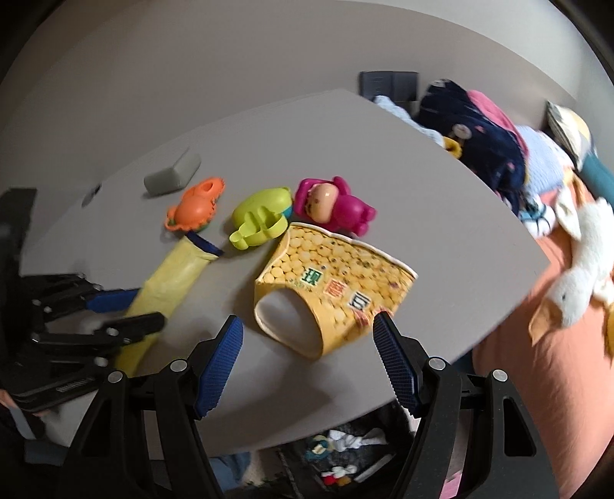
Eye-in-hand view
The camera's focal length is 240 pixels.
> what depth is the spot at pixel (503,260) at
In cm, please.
16.0 centimetres.
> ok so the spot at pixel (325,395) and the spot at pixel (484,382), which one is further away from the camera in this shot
The spot at pixel (325,395).
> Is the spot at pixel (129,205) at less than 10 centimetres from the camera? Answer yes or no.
No.
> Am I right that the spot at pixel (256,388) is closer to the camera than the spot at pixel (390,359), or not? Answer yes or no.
No.
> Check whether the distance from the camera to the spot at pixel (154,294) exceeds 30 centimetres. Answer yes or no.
No.
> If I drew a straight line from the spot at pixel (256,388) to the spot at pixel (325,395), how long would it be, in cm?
4.5 centimetres.
